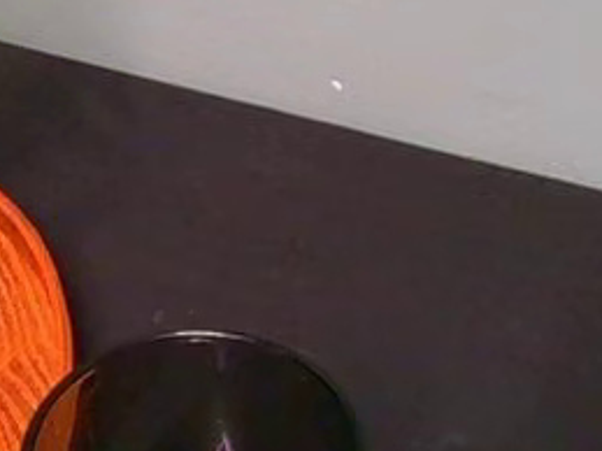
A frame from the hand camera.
Compute the depth of the point at 268,331 in camera coordinates. Report lengths in centimeters.
29.4 centimetres.
Please report the distance between the lens and the point at 407,203. Report lengths in centimeters.
35.6 centimetres.
What's the length of the vector from the point at 122,442 to the point at 268,331? Report lengths in centimeters.
9.7 centimetres.
